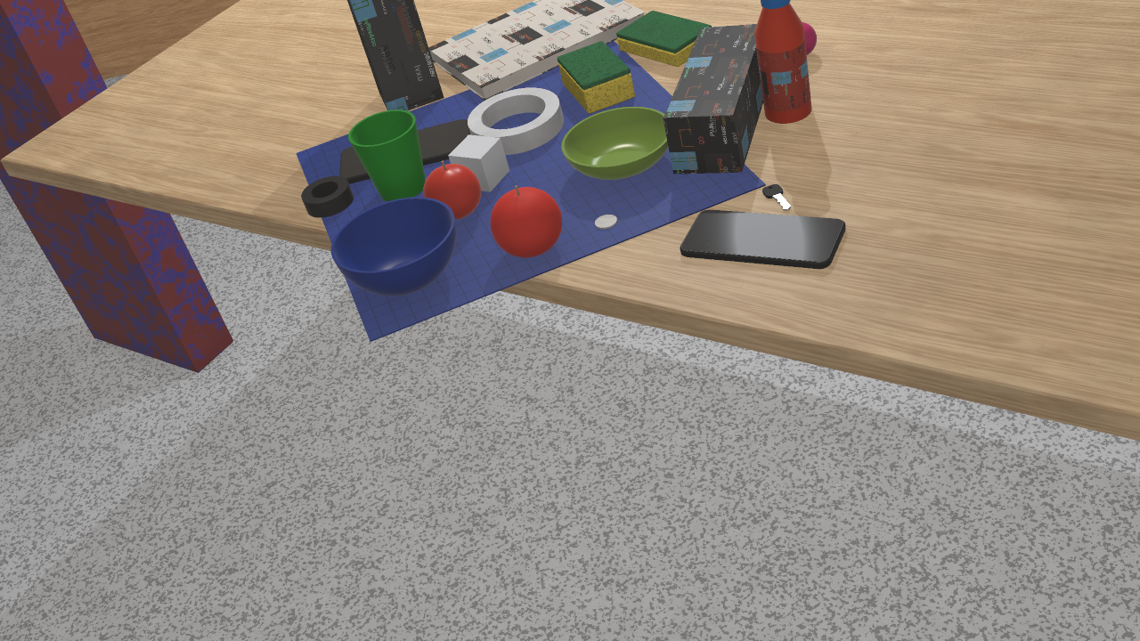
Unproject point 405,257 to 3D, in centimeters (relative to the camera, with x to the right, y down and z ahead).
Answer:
(-16.8, -6.4, 124.4)

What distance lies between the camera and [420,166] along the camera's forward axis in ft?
4.383

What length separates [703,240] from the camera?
3.787 ft

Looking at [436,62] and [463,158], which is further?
[436,62]

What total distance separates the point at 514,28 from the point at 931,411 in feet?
3.219

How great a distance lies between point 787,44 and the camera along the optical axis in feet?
4.081

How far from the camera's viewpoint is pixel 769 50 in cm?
125.2

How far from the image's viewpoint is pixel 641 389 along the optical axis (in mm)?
2246

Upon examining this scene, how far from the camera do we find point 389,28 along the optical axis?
4.749 feet

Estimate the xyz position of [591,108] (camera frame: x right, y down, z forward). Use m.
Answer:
(0.025, -0.244, 1.400)

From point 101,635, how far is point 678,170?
54.47 inches

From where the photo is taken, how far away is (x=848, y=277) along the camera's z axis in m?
1.080

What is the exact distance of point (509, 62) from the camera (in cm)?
151.1

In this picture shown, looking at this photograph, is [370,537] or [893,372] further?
[370,537]

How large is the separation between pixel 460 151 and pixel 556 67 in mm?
262

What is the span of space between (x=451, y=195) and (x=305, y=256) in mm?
1676

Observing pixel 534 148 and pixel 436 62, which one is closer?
pixel 534 148
